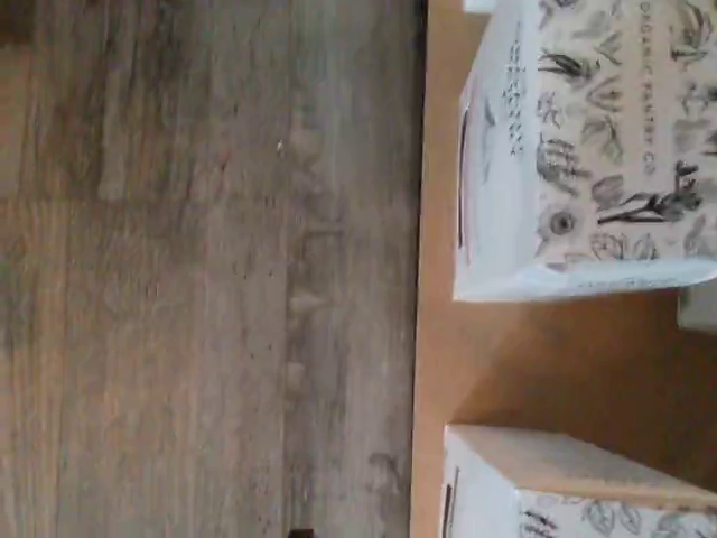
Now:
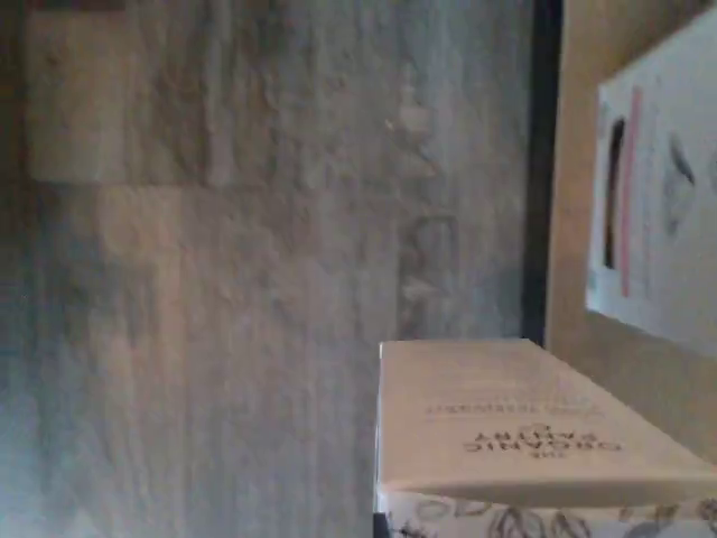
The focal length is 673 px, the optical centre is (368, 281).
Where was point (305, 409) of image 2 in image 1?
[186, 423]
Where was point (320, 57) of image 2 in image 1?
[215, 83]
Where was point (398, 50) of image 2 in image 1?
[288, 80]
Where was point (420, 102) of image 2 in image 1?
[310, 127]
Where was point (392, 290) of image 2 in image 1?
[279, 302]
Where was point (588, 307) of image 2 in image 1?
[454, 298]
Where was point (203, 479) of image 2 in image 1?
[74, 499]
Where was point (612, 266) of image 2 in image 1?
[462, 243]
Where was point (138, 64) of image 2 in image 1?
[42, 85]
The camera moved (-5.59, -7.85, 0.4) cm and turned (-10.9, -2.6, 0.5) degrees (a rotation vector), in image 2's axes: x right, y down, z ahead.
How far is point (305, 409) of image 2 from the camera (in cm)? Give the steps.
Match in image 1: (186, 423)
Lens distortion: small
Corrected for the turn = (186, 423) rotated by (10.9, 2.6, -0.5) degrees = (223, 293)
Shift in y = 293 - 409 = -116 px
Pixels from centre = 293 - 281 = 12 px
Depth = (focal length × move down - pixels from centre × move ahead) / shift = (673 × (-7.85) - 12 × 0.4) / (-116) = (-5283.05 - 4.8) / (-116) = -5287.85 / (-116) = 45.6 cm
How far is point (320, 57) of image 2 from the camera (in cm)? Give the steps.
Match in image 1: (215, 83)
Lens distortion: small
Corrected for the turn = (215, 83) rotated by (10.9, 2.6, -0.5) degrees = (234, -62)
Shift in y = -62 - 57 = -119 px
Pixels from centre = -62 - 281 = -343 px
Depth = (focal length × move down - pixels from centre × move ahead) / shift = (673 × (-7.85) - (-343) × 0.4) / (-119) = (-5283.05 - (-137.2)) / (-119) = -5145.85 / (-119) = 43.2 cm
